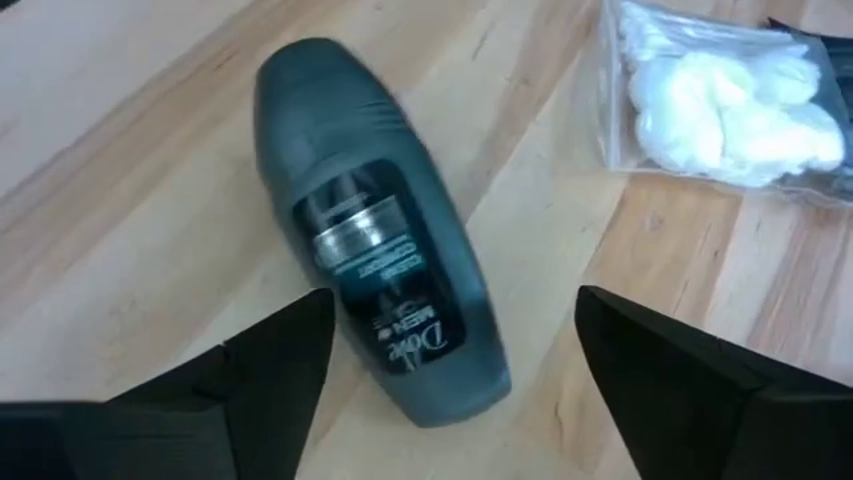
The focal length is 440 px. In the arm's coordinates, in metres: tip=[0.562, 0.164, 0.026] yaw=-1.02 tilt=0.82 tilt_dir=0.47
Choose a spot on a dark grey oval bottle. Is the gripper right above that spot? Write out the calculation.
Dark grey oval bottle: pixel (376, 303)
Going straight down, the gripper lands at: (466, 310)
Error right in the image ≈ -0.023 m
Error up in the image ≈ -0.001 m
Image right, in the arm's axes = (cos(yaw), sin(yaw)) = (cos(-1.02), sin(-1.02)) = (0.523, -0.852)
Image up, in the arm's axes = (-sin(yaw), cos(yaw)) = (0.852, 0.523)
Move = error right · image right + error up · image up = -0.023 · (0.523, -0.852) + (-0.001) · (0.852, 0.523) = (-0.013, 0.019) m
Goal = tip + move = (0.562, 0.164) + (-0.013, 0.019) = (0.549, 0.183) m
Length of the move = √((-0.013)² + 0.019²) = 0.023 m
Lined up (within 0.02 m)? 0.023 ≥ 0.02, so no
